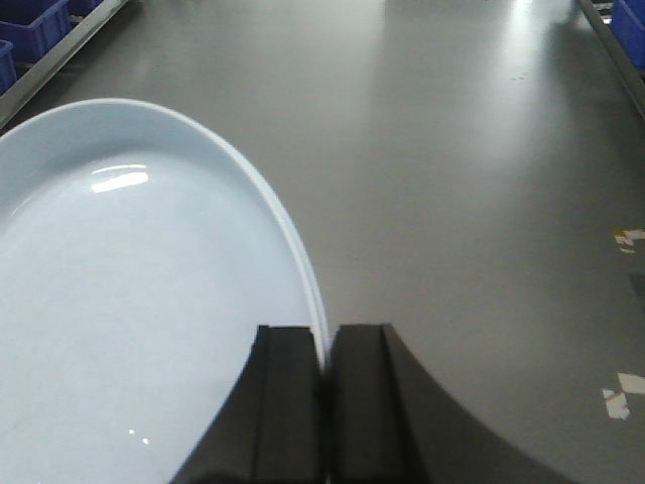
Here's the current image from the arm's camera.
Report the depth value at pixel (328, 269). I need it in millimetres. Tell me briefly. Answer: Along the camera's viewing axis, pixel (328, 269) is 1487 mm out.
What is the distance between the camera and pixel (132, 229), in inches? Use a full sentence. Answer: In this image, the depth of pixel (132, 229) is roughly 6.8 in.
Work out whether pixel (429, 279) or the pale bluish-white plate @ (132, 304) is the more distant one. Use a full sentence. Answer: Out of pixel (429, 279) and the pale bluish-white plate @ (132, 304), the one further from the camera is pixel (429, 279).
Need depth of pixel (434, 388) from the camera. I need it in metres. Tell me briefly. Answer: The z-distance from the camera to pixel (434, 388) is 0.089 m.
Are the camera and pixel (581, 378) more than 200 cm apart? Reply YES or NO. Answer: NO
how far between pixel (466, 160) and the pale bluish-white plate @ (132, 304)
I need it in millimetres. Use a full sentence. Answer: Pixel (466, 160) and the pale bluish-white plate @ (132, 304) sit about 1791 mm from each other.
